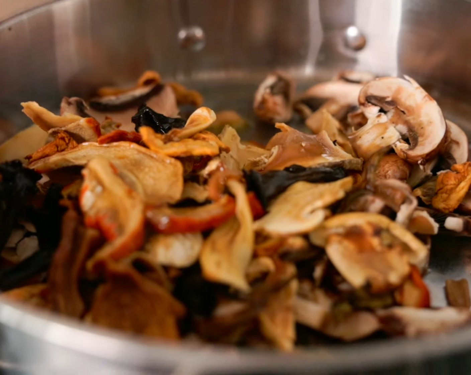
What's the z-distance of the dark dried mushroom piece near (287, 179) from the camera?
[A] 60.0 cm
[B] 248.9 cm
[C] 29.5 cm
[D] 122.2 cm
C
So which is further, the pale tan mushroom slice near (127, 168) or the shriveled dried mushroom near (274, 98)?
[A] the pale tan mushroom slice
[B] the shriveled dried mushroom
B
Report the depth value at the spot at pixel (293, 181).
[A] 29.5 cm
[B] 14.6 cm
A
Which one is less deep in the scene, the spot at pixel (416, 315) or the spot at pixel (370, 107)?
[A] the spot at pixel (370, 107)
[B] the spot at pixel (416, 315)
B
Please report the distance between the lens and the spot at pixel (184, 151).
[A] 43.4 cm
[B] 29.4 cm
B
